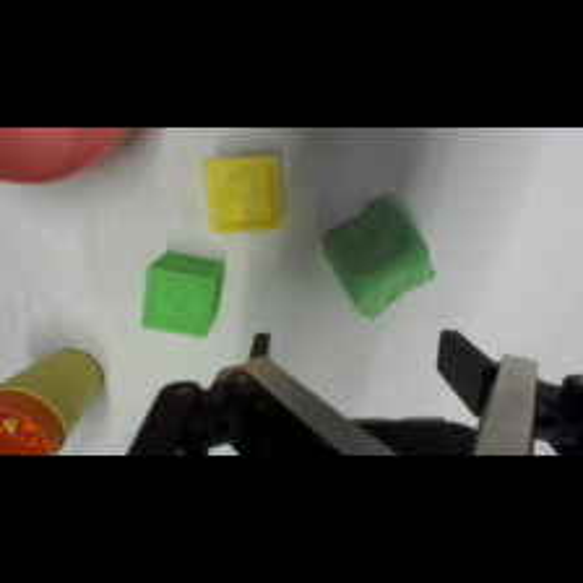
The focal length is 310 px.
the surface at x=284, y=144 depth (from camera) = 10.7 in
the surface at x=128, y=360 observed depth = 13.4 in
est. distance the surface at x=284, y=144 to the surface at x=128, y=360 = 10.7 in
the surface at x=227, y=321 z-depth = 12.9 in
true distance the surface at x=227, y=321 to the surface at x=407, y=391 = 8.6 in
viewer distance to the surface at x=152, y=206 = 11.3 in
